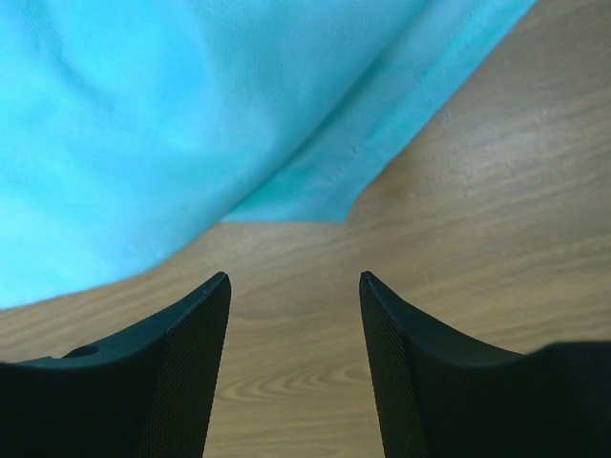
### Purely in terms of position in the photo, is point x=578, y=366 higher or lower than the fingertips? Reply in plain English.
In the photo, point x=578, y=366 appears lower than the fingertips.

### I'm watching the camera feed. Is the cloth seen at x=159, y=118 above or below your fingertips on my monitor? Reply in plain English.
The cloth seen at x=159, y=118 appears above the fingertips in the picture.

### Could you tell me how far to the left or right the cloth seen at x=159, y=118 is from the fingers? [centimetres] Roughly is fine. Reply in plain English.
Lining my fingers up with the cloth takes a sideways move of 5 centimetres to the left.

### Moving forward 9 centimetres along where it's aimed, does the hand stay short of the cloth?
Nope.

